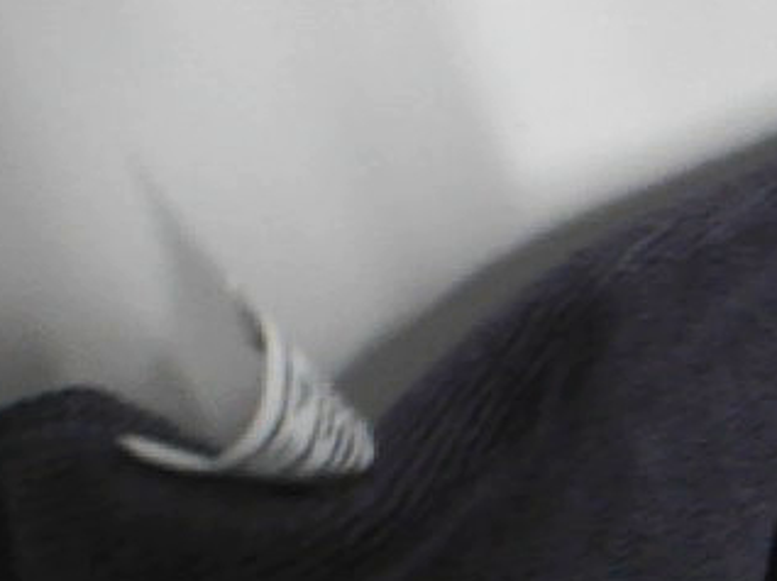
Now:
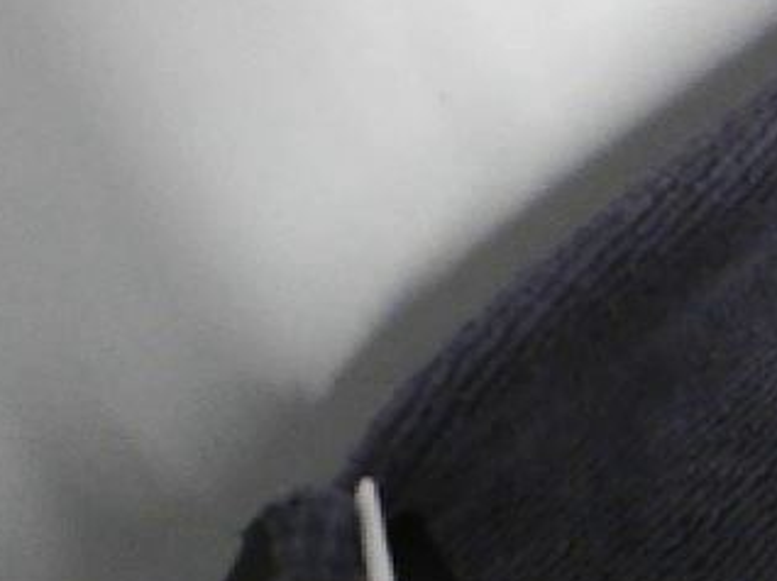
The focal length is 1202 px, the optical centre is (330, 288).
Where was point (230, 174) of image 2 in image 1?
[325, 161]
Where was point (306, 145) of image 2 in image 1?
[387, 143]
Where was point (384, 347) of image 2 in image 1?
[434, 322]
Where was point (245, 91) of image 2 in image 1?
[343, 92]
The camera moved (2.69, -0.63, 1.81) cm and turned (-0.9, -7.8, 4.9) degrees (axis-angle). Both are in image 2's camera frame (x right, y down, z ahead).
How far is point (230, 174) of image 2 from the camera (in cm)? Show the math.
Same point in image 1: (325, 161)
Lens distortion: small
Corrected for the turn = (325, 161) rotated by (0.9, 7.8, -4.9) degrees = (478, 135)
Parallax in x = 478 - 230 = 248 px
Pixels from centre = 478 - 330 = 148 px
Depth = (focal length * move right - pixels from centre * move ahead) / parallax = (1202 * 2.69 - 148 * 1.81) / 248 = (3233.38 - 267.88) / 248 = 2965.5 / 248 = 12.0 cm
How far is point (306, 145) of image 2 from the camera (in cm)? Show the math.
Same point in image 1: (387, 143)
Lens distortion: small
Corrected for the turn = (387, 143) rotated by (0.9, 7.8, -4.9) degrees = (539, 110)
Parallax in x = 539 - 306 = 233 px
Pixels from centre = 539 - 330 = 209 px
Depth = (focal length * move right - pixels from centre * move ahead) / parallax = (1202 * 2.69 - 209 * 1.81) / 233 = (3233.38 - 378.29) / 233 = 2855.09 / 233 = 12.3 cm
